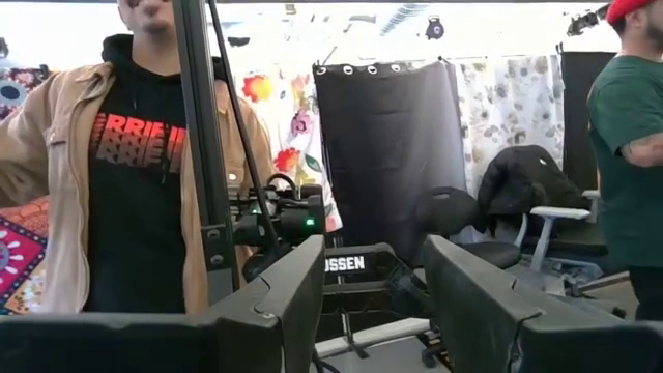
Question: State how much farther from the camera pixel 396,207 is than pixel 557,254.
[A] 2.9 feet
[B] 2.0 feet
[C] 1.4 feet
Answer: C

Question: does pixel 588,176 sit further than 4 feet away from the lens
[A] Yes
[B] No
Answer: A

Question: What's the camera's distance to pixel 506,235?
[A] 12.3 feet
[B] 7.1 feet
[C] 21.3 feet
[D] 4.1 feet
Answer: B

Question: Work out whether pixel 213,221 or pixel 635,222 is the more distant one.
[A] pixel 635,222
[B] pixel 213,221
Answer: A

